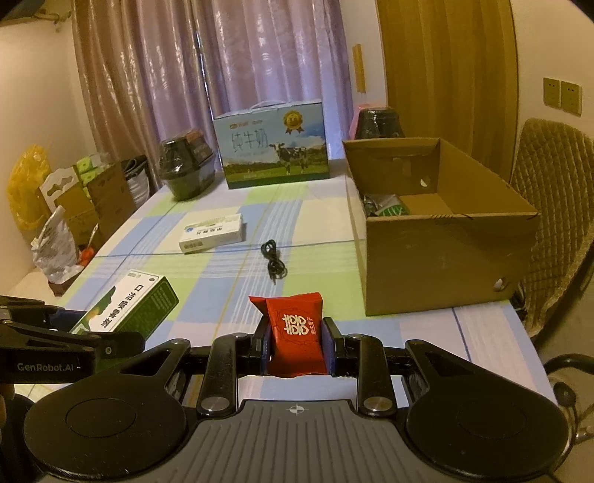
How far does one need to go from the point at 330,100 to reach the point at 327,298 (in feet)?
4.559

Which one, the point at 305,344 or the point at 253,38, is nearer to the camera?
the point at 305,344

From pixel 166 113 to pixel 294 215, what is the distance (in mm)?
1464

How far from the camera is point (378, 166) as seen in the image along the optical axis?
21.01 inches

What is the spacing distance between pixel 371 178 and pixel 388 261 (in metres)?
0.332

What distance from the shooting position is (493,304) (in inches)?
11.52

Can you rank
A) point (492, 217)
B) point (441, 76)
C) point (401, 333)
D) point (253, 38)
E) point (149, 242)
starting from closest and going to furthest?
1. point (492, 217)
2. point (401, 333)
3. point (149, 242)
4. point (441, 76)
5. point (253, 38)

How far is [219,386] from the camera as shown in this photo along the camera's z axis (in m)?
0.064

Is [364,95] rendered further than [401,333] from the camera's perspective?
Yes

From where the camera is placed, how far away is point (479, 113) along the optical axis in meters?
0.672

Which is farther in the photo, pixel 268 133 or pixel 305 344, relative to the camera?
pixel 268 133

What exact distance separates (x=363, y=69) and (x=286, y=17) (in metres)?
0.685

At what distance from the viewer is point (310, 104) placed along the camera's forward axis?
582 mm

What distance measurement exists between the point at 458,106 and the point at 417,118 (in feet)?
0.513

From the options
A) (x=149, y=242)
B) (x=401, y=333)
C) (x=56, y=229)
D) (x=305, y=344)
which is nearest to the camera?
(x=305, y=344)

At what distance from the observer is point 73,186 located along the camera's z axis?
112.3cm

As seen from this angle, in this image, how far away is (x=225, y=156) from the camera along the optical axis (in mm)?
676

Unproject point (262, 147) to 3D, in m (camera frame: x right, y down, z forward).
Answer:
(-0.083, -0.273, 0.656)

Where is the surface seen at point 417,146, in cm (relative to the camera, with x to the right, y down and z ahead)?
(24.7, -22.4, 49.5)

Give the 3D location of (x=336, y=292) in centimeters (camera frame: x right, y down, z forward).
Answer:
(5.4, 4.7, 36.9)

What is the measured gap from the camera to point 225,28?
116.2 centimetres

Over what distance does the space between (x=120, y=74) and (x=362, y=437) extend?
211.5 centimetres

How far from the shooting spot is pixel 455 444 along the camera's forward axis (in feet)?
0.129
